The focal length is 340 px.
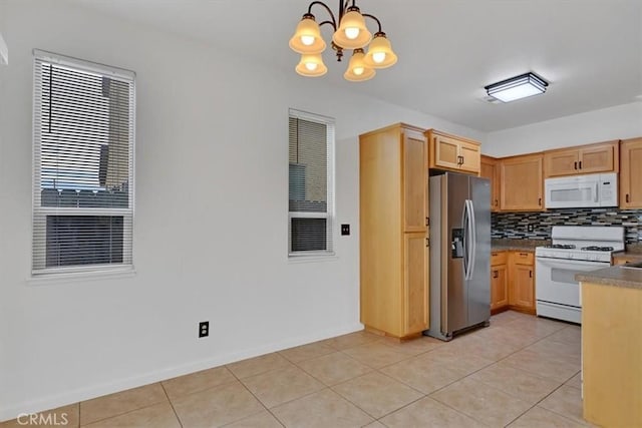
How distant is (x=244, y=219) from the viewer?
2.93 meters

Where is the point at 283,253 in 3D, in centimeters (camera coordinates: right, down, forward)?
(-35, 36, 316)

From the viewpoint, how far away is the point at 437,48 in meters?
2.80

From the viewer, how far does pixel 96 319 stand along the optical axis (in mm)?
2295

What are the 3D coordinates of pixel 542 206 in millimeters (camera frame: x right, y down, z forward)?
(2961, -94, 4547)

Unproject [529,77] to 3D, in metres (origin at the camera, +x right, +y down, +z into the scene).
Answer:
(1.97, -1.29, 3.21)

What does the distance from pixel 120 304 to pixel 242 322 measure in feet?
3.11

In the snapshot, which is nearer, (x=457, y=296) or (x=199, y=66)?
(x=199, y=66)

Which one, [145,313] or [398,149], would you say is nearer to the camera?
[145,313]

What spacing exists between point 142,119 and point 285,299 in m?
1.90

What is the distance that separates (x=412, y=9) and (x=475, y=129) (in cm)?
345

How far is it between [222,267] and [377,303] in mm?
1654

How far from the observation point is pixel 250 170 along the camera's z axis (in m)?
2.98

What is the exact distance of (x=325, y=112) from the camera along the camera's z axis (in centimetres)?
349

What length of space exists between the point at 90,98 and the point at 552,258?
486 centimetres

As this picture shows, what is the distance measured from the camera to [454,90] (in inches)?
145

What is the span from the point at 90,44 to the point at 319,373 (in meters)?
2.89

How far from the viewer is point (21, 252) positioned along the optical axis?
81.7 inches

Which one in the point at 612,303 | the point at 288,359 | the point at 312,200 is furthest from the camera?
the point at 312,200

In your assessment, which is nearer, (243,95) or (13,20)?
(13,20)

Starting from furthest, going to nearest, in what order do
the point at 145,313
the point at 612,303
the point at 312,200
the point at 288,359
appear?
1. the point at 312,200
2. the point at 288,359
3. the point at 145,313
4. the point at 612,303

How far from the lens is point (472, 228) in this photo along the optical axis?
3.62m

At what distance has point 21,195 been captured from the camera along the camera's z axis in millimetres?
2086
